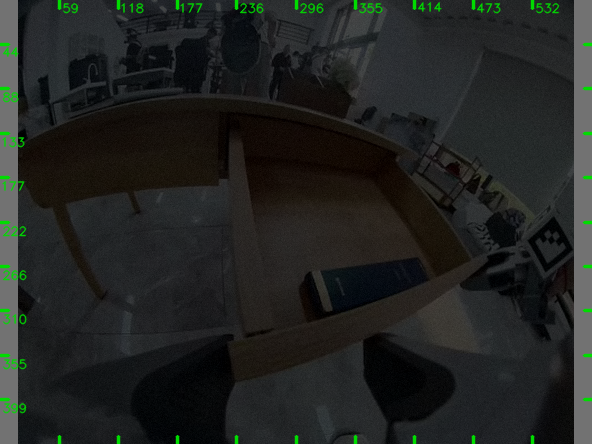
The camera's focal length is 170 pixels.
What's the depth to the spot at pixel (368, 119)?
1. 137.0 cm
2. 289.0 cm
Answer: 2
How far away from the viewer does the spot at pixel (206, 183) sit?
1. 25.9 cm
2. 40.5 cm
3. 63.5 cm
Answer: 1
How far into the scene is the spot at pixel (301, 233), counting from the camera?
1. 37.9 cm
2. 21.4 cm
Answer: 2
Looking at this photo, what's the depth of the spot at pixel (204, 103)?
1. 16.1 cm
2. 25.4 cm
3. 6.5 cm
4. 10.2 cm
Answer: 1
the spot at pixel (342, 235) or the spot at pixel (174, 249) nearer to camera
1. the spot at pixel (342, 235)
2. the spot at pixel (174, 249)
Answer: 1
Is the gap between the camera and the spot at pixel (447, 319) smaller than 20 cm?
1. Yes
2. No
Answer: 2
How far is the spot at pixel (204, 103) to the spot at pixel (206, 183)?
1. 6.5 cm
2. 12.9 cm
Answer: 2
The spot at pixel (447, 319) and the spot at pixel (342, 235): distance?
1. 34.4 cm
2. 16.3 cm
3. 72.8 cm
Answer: 3
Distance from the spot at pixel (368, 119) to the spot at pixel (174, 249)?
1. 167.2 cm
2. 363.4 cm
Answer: 2
